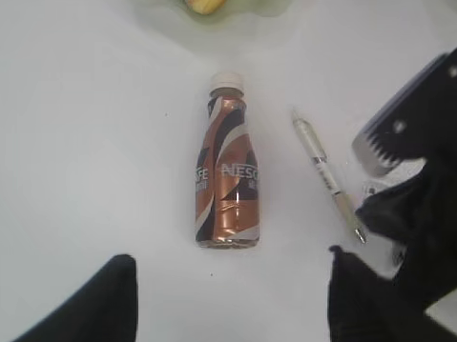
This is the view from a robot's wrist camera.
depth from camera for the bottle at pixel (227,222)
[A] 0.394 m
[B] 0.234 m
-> [A] 0.394 m
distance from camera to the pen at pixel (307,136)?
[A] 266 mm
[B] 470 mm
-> [B] 470 mm
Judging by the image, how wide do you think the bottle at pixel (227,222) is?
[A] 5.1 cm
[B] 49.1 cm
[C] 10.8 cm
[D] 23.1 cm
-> [A] 5.1 cm
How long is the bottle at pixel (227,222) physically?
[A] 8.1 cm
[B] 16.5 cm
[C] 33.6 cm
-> [B] 16.5 cm
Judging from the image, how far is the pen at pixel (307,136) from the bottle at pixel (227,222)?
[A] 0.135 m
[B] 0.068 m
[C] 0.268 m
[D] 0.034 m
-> [A] 0.135 m
